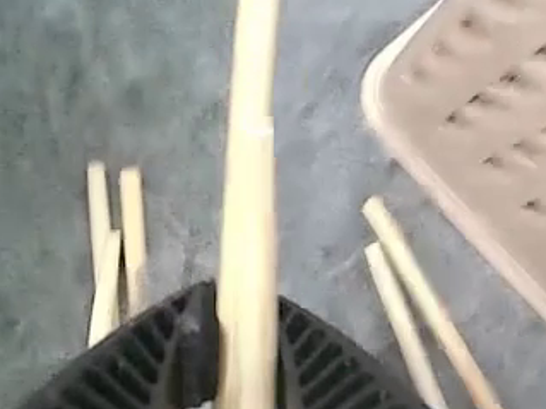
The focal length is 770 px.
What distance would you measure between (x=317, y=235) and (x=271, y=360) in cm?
10.9

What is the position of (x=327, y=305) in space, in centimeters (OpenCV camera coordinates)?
(1.6, 3.0, 22.6)

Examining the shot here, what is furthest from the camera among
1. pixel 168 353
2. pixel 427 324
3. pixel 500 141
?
pixel 427 324

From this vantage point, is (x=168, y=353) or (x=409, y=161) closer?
(x=168, y=353)

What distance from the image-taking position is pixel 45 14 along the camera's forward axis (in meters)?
0.226

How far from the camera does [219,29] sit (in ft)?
0.782

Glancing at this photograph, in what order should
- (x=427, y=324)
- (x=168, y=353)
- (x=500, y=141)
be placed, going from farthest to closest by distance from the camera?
(x=427, y=324) > (x=500, y=141) > (x=168, y=353)

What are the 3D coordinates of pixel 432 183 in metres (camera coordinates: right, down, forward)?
(0.049, -0.006, 0.237)

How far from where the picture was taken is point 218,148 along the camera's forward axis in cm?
22.9

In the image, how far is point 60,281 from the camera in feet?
0.693

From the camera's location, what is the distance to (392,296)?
22.7 centimetres

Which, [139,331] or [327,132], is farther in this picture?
[327,132]

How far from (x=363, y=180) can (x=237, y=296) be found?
119 millimetres

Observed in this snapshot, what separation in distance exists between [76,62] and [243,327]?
130mm

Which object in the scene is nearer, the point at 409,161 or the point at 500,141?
the point at 500,141

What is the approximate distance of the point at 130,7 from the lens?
233mm

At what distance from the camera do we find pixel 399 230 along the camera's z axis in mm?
235

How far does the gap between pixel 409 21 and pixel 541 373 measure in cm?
12.0

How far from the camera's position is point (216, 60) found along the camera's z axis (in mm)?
236

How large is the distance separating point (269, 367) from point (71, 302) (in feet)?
0.337

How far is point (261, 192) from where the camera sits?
0.129 m

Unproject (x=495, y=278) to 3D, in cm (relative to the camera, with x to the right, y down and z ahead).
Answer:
(6.9, 2.3, 23.8)

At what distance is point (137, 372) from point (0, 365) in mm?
111
